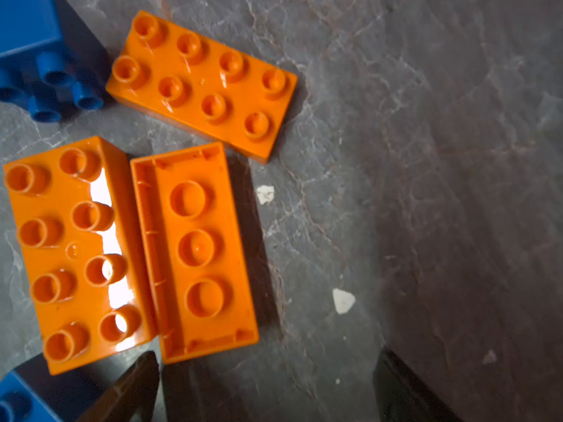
1. Going by the photo, to move the blue brick located at column 24, row 46 to where the orange plastic brick located at column 180, row 77 is, would you go right or left?
right
2. Looking at the photo, should the gripper move up or down to increase its distance from the orange plastic brick located at column 180, row 77?
down
3. After the gripper moves 1.3 cm in its pointing direction, are the fingertips beyond the point level with the blue brick located at column 24, row 46? (yes/no)
No.
